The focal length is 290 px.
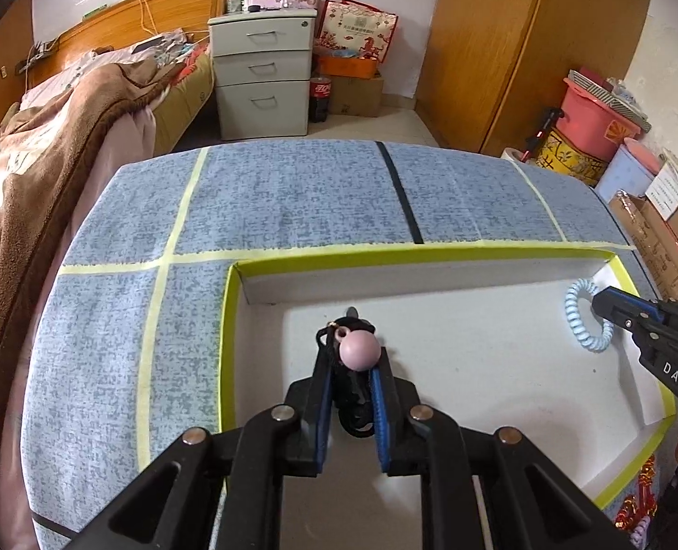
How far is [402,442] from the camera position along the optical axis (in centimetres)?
6.8

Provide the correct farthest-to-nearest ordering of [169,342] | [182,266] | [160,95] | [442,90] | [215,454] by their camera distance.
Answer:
[442,90]
[160,95]
[182,266]
[169,342]
[215,454]

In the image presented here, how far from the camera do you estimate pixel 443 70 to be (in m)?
1.036

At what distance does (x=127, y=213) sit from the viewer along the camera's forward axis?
17.3cm

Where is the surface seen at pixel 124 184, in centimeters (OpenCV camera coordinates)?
(-18.4, -7.8, 19.0)

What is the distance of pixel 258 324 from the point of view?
0.136 metres

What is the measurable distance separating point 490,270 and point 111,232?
0.253 m

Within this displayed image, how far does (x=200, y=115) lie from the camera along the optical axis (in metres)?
1.061

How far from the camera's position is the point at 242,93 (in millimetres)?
959

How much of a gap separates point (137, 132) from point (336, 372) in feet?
2.191

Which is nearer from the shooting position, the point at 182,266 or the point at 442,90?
the point at 182,266

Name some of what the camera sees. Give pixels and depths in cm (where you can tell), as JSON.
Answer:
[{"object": "pink ball", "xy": [357, 349], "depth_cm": 10.3}, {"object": "bed", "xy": [47, 155]}, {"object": "table", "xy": [307, 202], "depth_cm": 19.0}]

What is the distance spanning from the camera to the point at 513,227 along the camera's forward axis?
199 millimetres

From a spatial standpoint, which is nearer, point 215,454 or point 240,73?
point 215,454

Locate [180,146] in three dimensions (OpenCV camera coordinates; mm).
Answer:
(-712, -579, 1075)

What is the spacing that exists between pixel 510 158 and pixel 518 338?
3.144 ft

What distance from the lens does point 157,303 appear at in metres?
0.137

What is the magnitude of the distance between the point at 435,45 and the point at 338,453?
1631 mm
